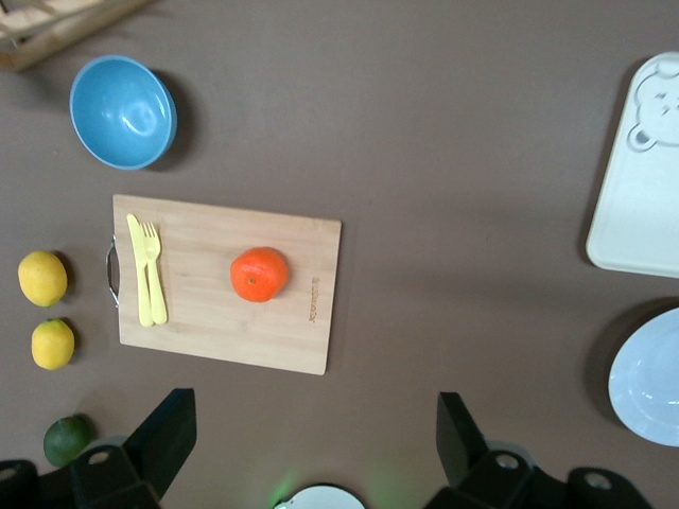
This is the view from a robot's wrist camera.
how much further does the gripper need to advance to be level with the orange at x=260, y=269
37.0 centimeters

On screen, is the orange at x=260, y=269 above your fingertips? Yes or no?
yes

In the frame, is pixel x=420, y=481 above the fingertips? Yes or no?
no

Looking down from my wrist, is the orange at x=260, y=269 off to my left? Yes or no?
yes

